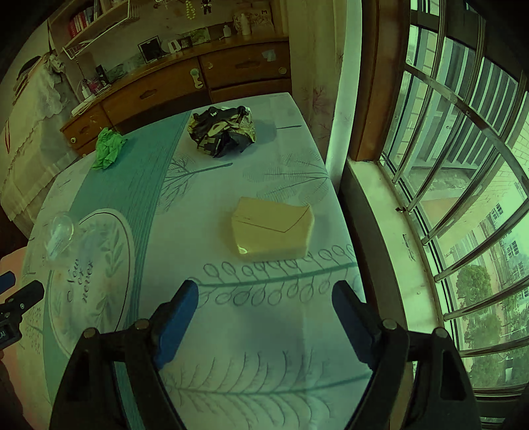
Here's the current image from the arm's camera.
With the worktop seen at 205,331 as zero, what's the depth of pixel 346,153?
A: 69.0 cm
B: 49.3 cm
B
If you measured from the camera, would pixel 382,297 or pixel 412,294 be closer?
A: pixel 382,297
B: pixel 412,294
B
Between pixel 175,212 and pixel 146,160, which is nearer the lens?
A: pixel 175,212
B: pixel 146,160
A
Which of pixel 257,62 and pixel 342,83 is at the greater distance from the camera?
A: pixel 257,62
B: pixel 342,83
A
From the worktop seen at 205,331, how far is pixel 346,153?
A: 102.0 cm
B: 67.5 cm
B
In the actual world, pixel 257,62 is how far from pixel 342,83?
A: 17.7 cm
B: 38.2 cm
B
